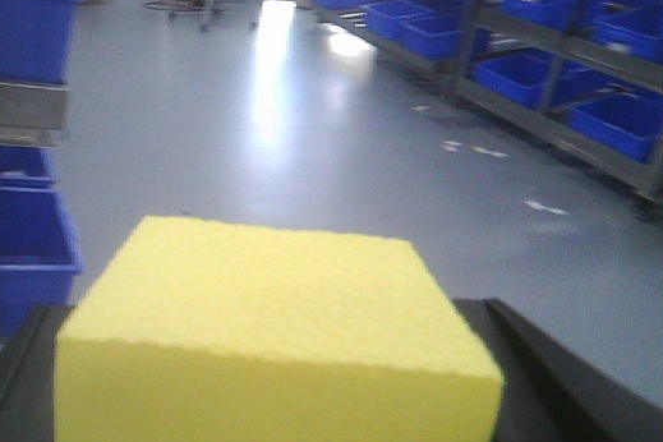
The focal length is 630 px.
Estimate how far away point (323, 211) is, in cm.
281.1
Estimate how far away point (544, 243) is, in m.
2.716
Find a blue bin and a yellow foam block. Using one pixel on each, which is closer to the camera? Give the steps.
Blue bin: at (33, 242), depth ≈ 184.6 cm
Yellow foam block: at (242, 363), depth ≈ 7.3 cm
Depths: 7.3 < 184.6
Closer to the camera: yellow foam block
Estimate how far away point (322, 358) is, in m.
0.074
